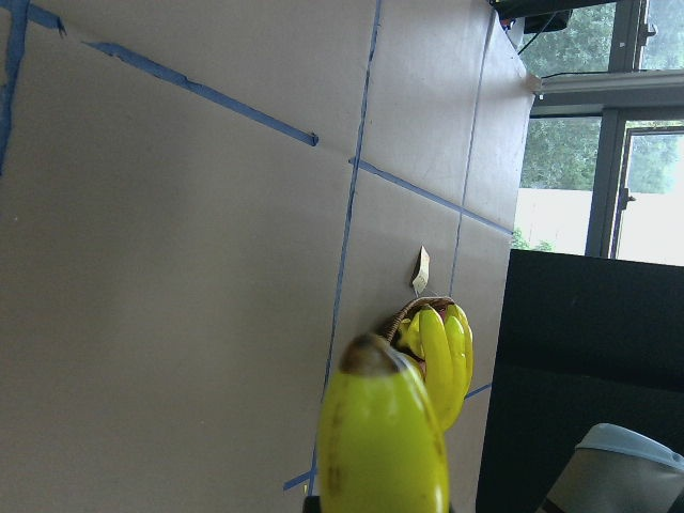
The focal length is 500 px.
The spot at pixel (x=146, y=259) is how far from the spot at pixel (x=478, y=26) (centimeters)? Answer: About 80.4 centimeters
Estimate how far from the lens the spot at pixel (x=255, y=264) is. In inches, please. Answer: About 19.6 inches
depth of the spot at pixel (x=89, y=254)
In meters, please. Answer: About 0.352 meters
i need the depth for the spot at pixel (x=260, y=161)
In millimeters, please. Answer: About 485 millimeters
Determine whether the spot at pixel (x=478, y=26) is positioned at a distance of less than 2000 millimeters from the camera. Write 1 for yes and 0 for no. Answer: 1
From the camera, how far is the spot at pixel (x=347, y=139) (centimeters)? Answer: About 60.9 centimeters
